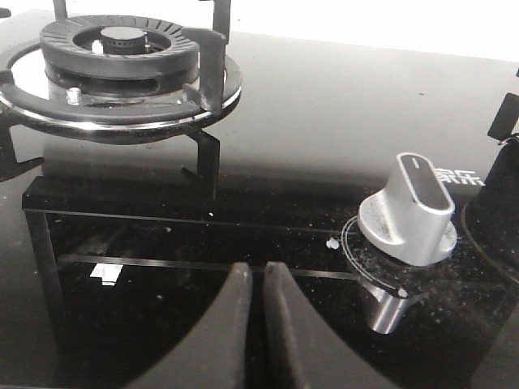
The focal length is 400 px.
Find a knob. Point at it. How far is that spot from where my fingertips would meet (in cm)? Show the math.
Where the fingertips would meet: pixel (258, 291), depth: about 11.6 cm
Knob: pixel (409, 211), depth: about 16.3 cm
Forward = object depth - fingertip depth = 16.3 - 11.6 = 4.7 cm
Right of the fingertips: about 6.1 cm
Down from the fingertips: about -1.9 cm
Total distance = sqrt(forward^2 + right^2 + down^2) = sqrt(4.7^2 + 6.1^2 + (-1.9)^2) = 7.9 cm
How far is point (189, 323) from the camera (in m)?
0.149
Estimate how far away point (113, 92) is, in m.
0.279
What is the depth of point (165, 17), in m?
0.531
